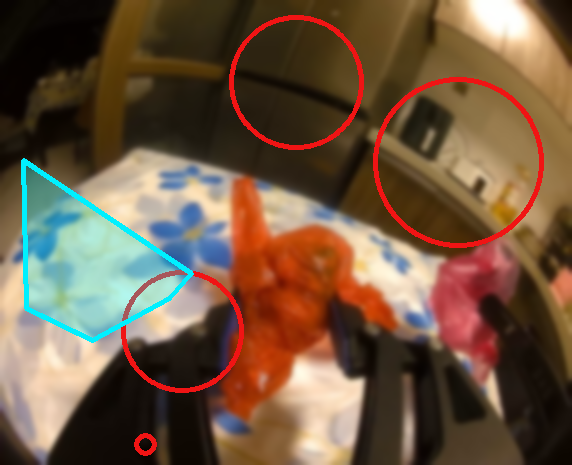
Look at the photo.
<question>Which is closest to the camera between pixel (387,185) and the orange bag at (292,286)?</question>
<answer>The orange bag at (292,286)</answer>
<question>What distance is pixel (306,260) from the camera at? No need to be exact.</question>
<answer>10 cm</answer>
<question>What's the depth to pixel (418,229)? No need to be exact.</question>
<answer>76 cm</answer>
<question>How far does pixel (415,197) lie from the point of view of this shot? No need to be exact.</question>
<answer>73 cm</answer>
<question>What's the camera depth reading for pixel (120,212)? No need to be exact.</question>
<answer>20 cm</answer>
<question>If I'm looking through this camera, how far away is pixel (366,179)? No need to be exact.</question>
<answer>82 cm</answer>
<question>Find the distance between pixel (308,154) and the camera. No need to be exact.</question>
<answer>78 cm</answer>
